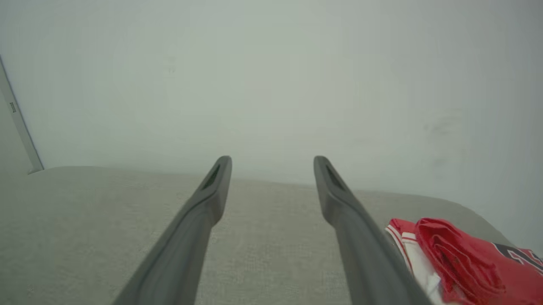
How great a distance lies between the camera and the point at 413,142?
1.773 ft

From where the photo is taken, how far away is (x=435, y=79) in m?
0.484

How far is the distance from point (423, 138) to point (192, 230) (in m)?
0.635

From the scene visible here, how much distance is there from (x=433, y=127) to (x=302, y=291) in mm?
526

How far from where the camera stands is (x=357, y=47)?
0.496m

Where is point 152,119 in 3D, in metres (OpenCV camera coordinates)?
(-0.379, -0.097, 0.668)

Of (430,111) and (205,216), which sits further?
(430,111)

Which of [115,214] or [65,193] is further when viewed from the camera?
[65,193]

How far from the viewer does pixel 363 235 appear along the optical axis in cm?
6.7

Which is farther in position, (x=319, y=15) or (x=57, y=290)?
(x=319, y=15)

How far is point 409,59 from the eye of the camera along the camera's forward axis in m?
0.482

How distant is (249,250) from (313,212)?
139 mm

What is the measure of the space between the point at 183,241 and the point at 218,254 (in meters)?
0.248

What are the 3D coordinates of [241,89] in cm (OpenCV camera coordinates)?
(-7.9, -16.9, 58.1)

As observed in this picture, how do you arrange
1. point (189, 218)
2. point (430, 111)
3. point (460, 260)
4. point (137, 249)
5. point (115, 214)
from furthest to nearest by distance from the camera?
point (430, 111) → point (115, 214) → point (137, 249) → point (460, 260) → point (189, 218)

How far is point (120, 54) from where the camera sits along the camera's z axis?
0.616 metres

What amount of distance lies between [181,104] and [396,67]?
59.5 cm

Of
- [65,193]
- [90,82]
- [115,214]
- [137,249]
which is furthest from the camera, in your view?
[90,82]

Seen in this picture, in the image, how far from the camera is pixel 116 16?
1.898 ft

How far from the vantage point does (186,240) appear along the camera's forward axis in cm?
6.3

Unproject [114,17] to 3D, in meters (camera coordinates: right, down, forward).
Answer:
(-0.446, -0.383, 0.579)

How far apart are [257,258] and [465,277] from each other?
0.229 m

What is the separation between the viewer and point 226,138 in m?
0.639
